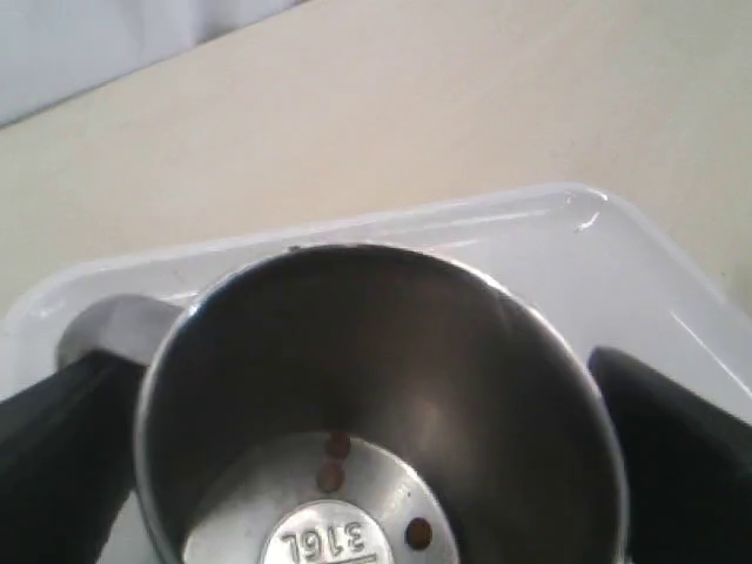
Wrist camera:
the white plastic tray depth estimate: 9.2 inches
